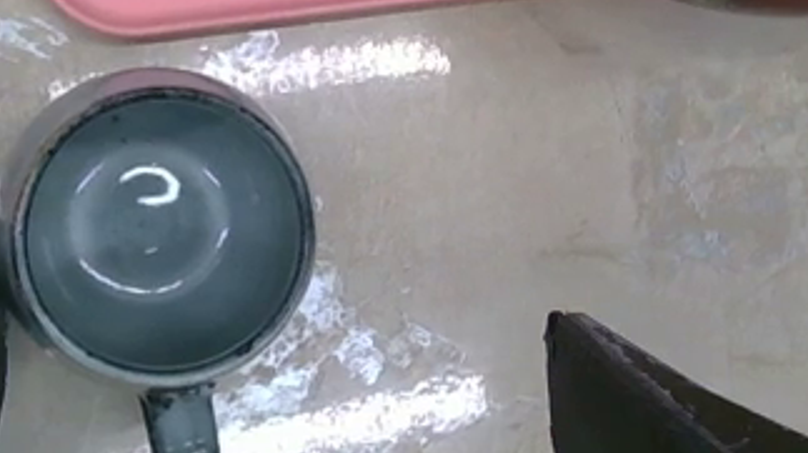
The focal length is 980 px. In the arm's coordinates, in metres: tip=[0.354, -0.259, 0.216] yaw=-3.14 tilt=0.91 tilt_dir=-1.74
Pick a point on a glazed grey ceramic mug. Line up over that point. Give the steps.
Glazed grey ceramic mug: at (151, 201)
Going straight down, the gripper lands at: (171, 269)
Offset right in the image: about -0.007 m
Offset up in the image: about 0.024 m
Image right, in the arm's axes = (cos(yaw), sin(yaw)) = (cos(-3.14), sin(-3.14)) = (-1.000, -0.002)
Image up, in the arm's axes = (-sin(yaw), cos(yaw)) = (0.002, -1.000)
Move = offset right * image right + offset up * image up = -0.007 * (-1.000, -0.002) + 0.024 * (0.002, -1.000) = (0.007, -0.024) m
Target = tip + move = (0.354, -0.259) + (0.007, -0.024) = (0.361, -0.283) m
Distance to move = sqrt(0.007^2 + (-0.024)^2) = 0.025 m
Lined up to begin with (within 0.02 m)? 0.025 >= 0.02, so no
